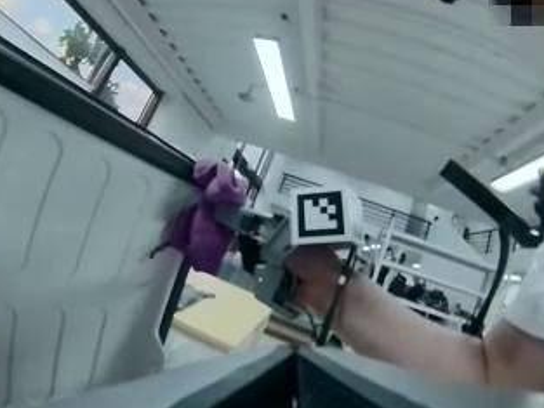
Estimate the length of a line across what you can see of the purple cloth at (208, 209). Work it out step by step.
Real size ≈ 13.8 cm
Edge pixels: (188, 258), (227, 166)
Size in pixels = √((227 − 188)² + (258 − 166)²) = 100 px
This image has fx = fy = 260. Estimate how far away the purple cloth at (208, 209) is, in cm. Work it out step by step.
Depth = focal length × real size / size in pixels = 260 × 13.8 / 100 = 35.9 cm
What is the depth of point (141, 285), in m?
0.305
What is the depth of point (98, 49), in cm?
207.4
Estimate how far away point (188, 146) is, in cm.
379.9
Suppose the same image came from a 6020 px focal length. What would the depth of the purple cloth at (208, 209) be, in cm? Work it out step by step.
Depth = focal length × real size / size in pixels = 6020 × 13.8 / 100 = 830.8 cm
